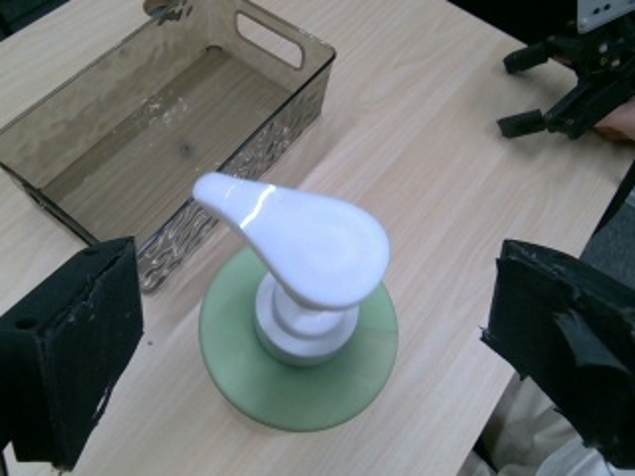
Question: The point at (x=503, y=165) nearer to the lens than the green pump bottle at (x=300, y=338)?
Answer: no

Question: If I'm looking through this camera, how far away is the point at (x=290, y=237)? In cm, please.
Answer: It's about 10.5 centimeters away.

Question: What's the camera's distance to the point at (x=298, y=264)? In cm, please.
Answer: The point at (x=298, y=264) sits about 10.3 centimeters away.

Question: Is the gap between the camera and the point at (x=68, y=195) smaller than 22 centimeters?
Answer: no

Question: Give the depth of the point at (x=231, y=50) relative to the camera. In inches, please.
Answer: 18.2 inches.

